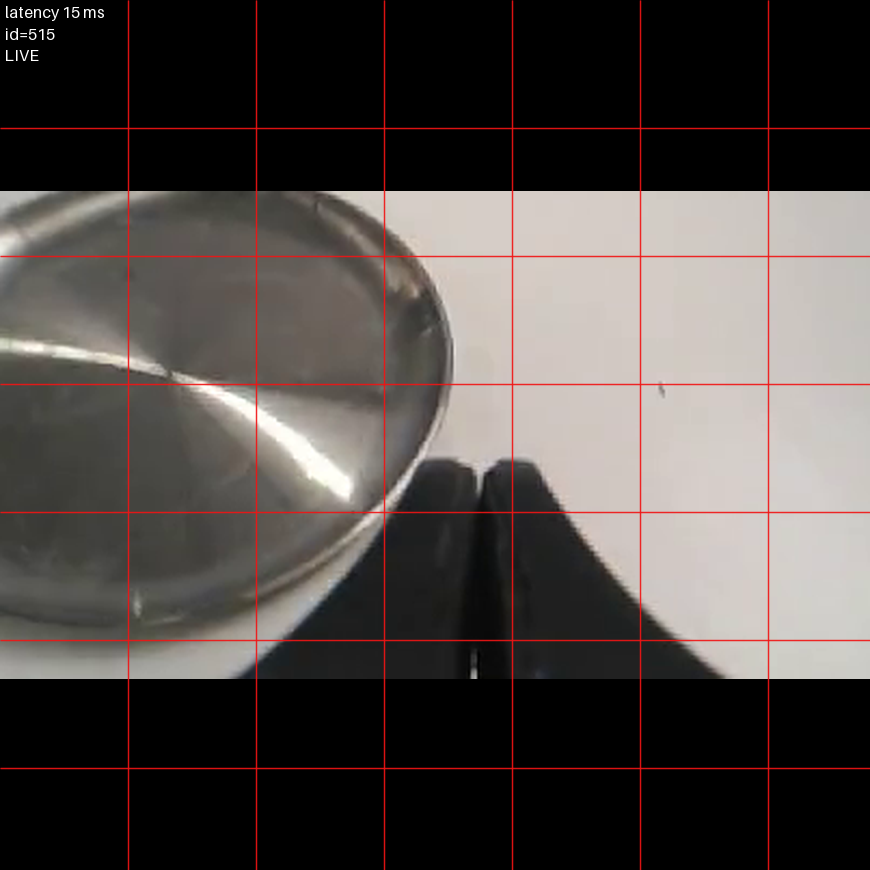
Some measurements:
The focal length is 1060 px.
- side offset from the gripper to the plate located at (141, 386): Left: 146 millimetres.
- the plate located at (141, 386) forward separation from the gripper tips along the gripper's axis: 345 millimetres.
